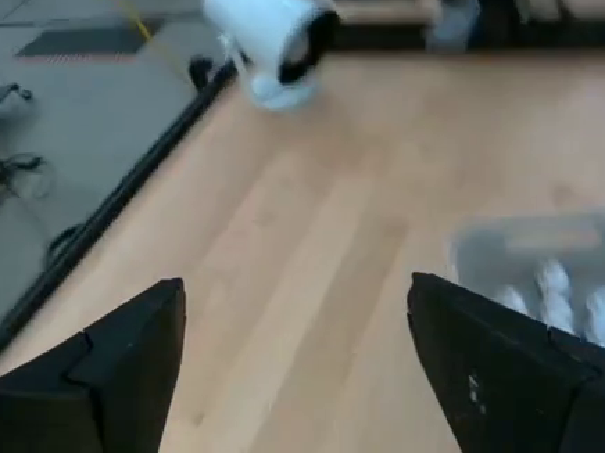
Prompt: The gripper must shift which way to line up with the gray bin seen at column 580, row 248, left or right?
Response: Right.

Prompt: The gray bin seen at column 580, row 248: how far in front of the fingers, along the direction the hand points?
Response: Approx. 0.195 meters.

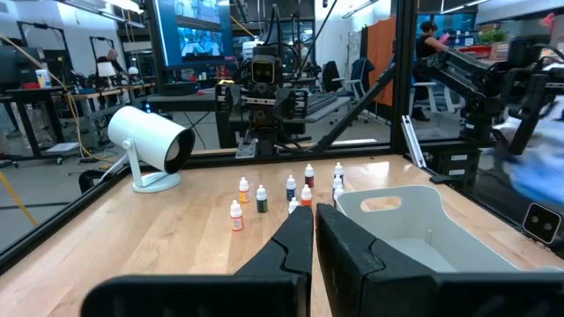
Prompt: The gripper must shift which way to line up with the tray seen at column 414, row 219, left or right?
Response: Right.

Prompt: The tray seen at column 414, row 219: how far in front of the fingers, along the direction the hand points?
Response: Approx. 0.248 meters.

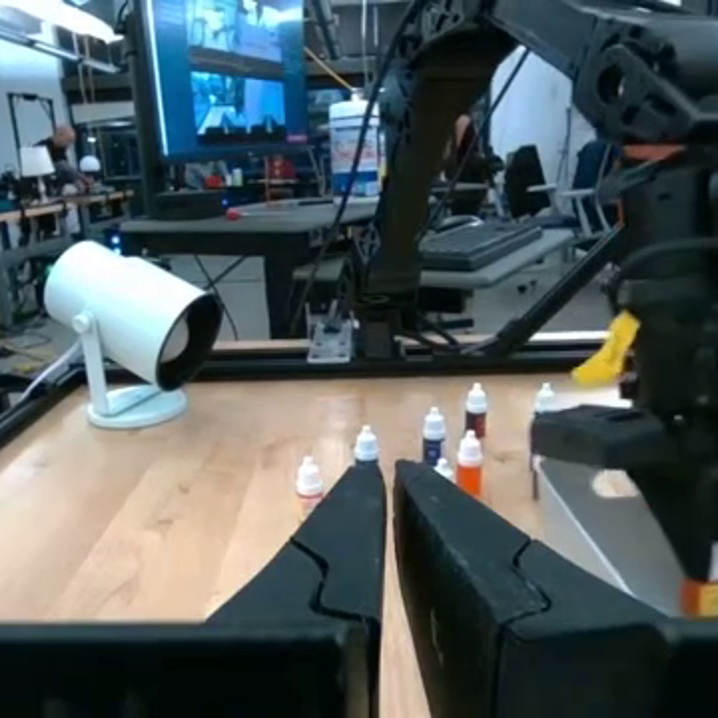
Prompt: The gripper must shift which way to line up with the orange-banded bottle, left or right?
Response: Right.

Prompt: The orange-banded bottle: how far in front of the fingers, along the direction the hand points?
Response: Approx. 0.149 meters.

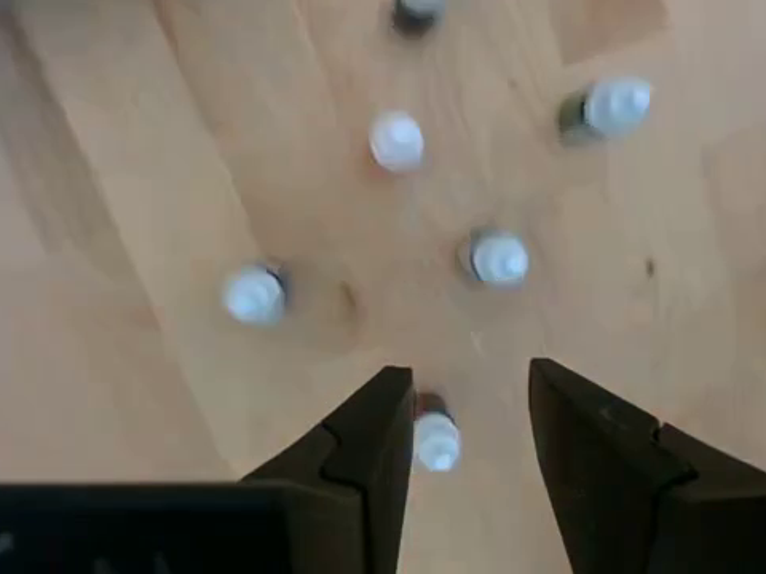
Prompt: The gripper must shift which way to line up with the bottles seen at column 498, row 260, left or right?
Response: Right.

Prompt: The bottles seen at column 498, row 260: how far in front of the fingers, along the direction the hand points?
Response: Approx. 0.075 meters.

